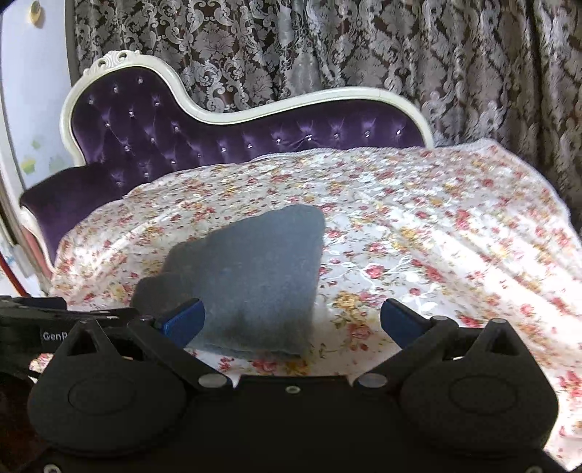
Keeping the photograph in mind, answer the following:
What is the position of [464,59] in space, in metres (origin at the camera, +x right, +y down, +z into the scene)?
(0.552, -0.582, 0.601)

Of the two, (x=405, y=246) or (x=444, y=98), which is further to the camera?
(x=444, y=98)

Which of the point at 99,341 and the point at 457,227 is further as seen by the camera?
the point at 457,227

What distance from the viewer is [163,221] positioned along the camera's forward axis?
0.537 m

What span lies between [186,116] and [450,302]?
93.3 cm

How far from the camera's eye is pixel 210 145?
853 mm

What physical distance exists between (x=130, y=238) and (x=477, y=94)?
1.052 m

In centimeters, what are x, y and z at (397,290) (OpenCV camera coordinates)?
(10.4, 5.1, 25.8)

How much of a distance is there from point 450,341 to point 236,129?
89.1 cm

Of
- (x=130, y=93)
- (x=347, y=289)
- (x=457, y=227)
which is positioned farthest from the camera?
(x=130, y=93)

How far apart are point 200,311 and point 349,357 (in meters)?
0.134

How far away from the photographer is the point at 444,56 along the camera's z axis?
59.8 centimetres

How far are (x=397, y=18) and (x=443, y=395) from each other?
37.46 inches

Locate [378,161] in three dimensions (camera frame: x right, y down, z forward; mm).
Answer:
(220, -206, 669)

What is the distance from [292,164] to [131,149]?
589 millimetres

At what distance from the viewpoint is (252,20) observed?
64.3 cm

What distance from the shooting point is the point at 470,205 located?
16.53 inches

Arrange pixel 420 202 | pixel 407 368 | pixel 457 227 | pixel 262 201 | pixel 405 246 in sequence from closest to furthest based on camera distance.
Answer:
1. pixel 407 368
2. pixel 405 246
3. pixel 457 227
4. pixel 420 202
5. pixel 262 201

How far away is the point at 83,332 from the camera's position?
6.7 centimetres

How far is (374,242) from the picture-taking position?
343mm

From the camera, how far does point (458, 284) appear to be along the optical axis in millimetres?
309

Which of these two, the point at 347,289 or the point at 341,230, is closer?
the point at 347,289

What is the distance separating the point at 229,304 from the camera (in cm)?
23.2
